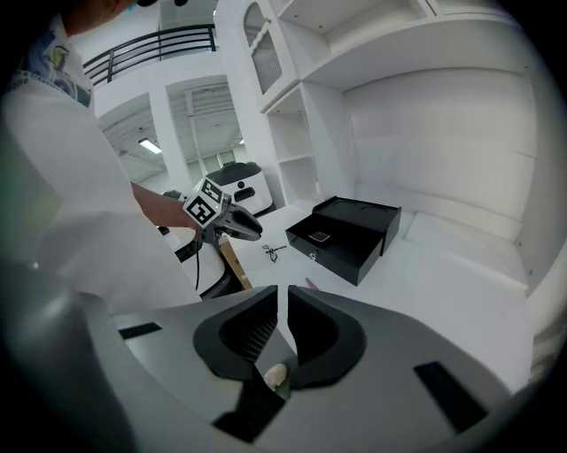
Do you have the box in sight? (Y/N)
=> Y
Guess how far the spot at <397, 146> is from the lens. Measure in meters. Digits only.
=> 0.368
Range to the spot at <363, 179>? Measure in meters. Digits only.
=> 0.544
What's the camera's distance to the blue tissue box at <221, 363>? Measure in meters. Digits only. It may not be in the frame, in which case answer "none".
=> none
